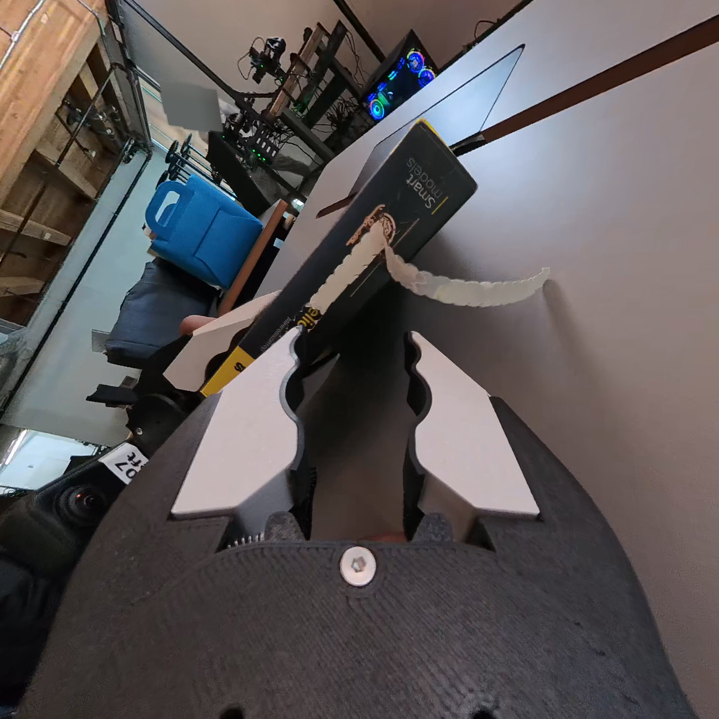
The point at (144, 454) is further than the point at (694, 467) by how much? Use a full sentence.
Along the optical axis, the point at (144, 454) is offset behind the point at (694, 467) by 13.0 cm.
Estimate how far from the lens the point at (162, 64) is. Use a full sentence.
From the viewpoint of this photo, the point at (162, 64) is 381.9 cm away.
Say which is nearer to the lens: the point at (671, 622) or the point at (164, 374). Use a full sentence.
Between the point at (671, 622) and the point at (164, 374), the lens is nearest to the point at (671, 622).
